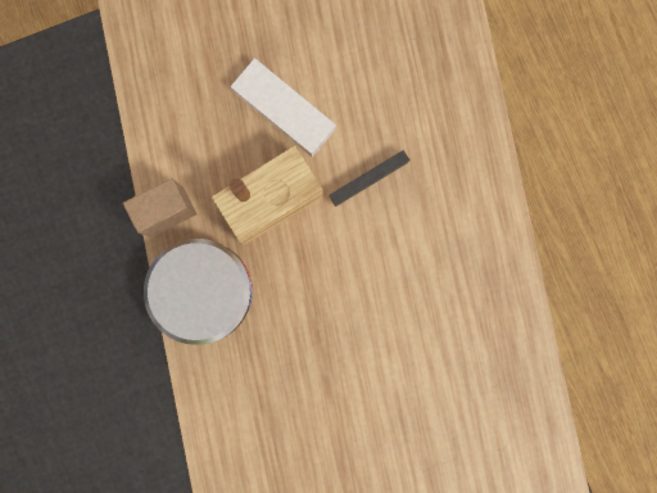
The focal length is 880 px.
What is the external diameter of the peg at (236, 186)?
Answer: approximately 1.1cm
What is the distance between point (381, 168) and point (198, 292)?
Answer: approximately 18.0cm
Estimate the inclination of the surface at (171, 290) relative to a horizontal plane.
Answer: approximately 0 degrees
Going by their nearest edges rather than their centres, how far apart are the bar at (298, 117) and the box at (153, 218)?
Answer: approximately 8.8cm
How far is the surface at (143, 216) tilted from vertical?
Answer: approximately 90 degrees
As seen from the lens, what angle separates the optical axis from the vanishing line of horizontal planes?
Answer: approximately 87 degrees
